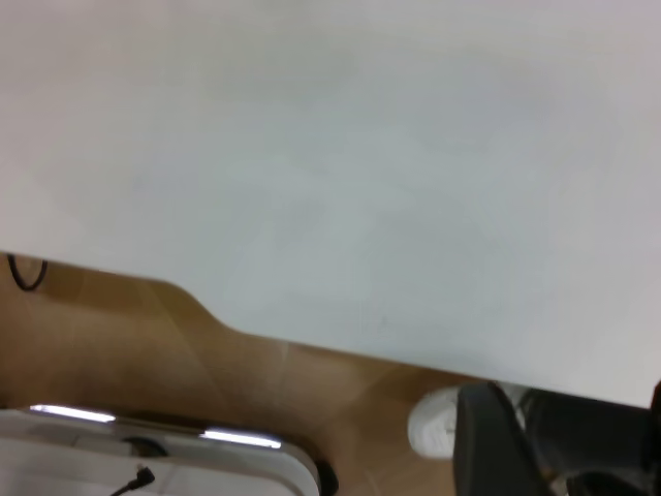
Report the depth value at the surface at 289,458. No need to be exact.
Approximately 846mm.

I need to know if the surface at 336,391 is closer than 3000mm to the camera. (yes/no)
Yes.

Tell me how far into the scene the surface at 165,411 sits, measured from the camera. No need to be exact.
Approximately 1145mm.

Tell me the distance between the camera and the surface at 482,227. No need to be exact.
Approximately 438mm.

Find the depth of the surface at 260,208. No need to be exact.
Approximately 439mm.

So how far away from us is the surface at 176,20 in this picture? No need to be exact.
Approximately 455mm.

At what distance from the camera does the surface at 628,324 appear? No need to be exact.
Approximately 429mm.

